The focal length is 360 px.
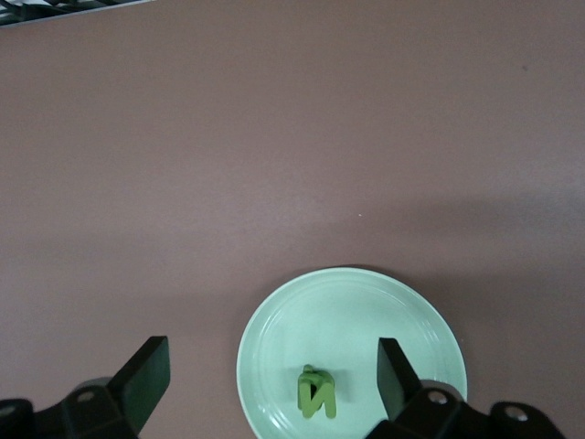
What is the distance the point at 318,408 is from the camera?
31.2 cm

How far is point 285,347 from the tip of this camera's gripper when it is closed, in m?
0.19

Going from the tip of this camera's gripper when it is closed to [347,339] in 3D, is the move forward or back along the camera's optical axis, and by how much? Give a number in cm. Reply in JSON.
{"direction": "forward", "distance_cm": 16.7}

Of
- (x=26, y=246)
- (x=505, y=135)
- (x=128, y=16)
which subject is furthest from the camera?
(x=26, y=246)

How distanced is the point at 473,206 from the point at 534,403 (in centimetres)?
17.9

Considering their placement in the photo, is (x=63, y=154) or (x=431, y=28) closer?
(x=431, y=28)

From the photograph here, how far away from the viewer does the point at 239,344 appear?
0.35 meters

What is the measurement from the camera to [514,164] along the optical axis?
30.6 cm

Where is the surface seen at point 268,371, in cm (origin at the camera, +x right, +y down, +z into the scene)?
(-2.6, 14.4, 34.3)

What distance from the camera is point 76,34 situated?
385 mm

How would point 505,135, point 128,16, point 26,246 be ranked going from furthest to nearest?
point 26,246, point 128,16, point 505,135

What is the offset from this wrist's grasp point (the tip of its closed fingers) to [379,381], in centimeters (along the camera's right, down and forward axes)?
(4.5, 0.3, -1.9)

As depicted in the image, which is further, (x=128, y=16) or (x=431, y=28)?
(x=128, y=16)

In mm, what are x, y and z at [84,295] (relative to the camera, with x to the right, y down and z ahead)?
(-232, 80, 386)

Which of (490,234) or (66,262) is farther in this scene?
(66,262)

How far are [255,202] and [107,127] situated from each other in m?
0.18

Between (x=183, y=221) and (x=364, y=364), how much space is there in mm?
226

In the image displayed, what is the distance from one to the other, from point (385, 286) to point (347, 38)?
0.23m

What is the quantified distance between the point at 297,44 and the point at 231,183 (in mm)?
149

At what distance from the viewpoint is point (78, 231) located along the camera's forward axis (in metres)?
0.39

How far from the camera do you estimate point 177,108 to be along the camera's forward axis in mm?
363

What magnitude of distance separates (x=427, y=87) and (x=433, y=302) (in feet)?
0.64

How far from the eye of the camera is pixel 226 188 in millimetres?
355

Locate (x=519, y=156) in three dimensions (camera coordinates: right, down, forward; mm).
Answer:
(195, -58, 305)

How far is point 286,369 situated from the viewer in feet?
1.12

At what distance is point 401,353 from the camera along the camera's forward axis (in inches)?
5.27

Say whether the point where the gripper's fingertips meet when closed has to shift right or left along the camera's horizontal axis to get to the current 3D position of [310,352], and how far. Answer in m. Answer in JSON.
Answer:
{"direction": "right", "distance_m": 0.025}
